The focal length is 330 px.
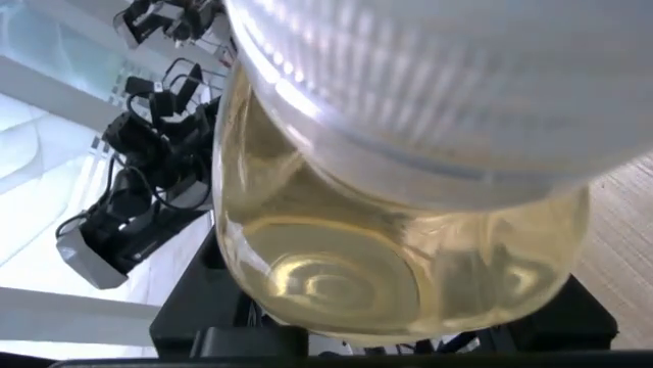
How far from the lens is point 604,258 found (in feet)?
0.886

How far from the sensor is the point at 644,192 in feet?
0.885

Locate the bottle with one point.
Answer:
(409, 204)

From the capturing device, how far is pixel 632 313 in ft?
0.808

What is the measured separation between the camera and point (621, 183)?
0.918 feet

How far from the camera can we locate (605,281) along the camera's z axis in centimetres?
26.5
